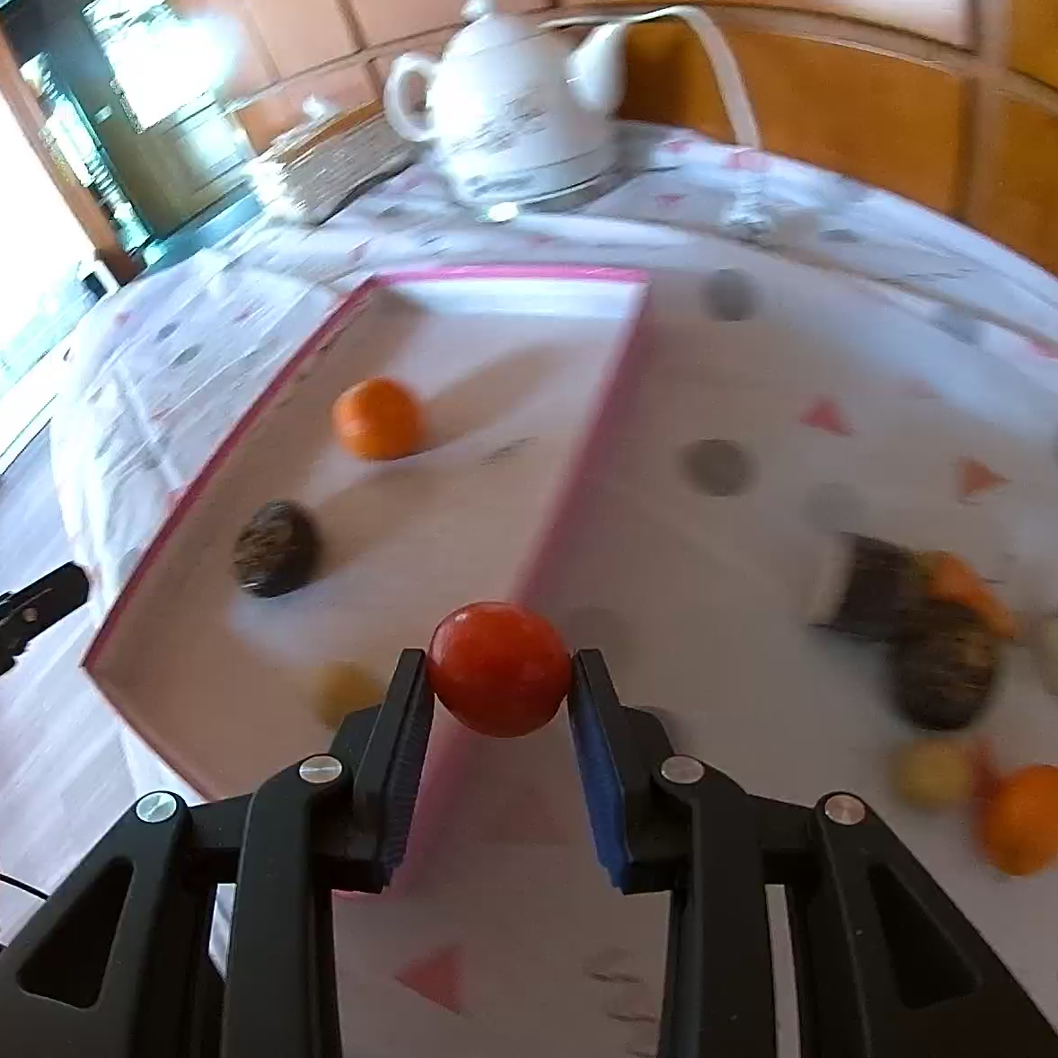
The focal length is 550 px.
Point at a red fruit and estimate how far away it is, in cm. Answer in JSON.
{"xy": [500, 668], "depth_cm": 10.5}
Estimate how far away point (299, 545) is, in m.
0.225
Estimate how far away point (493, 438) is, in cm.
25.8
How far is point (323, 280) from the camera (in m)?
0.423
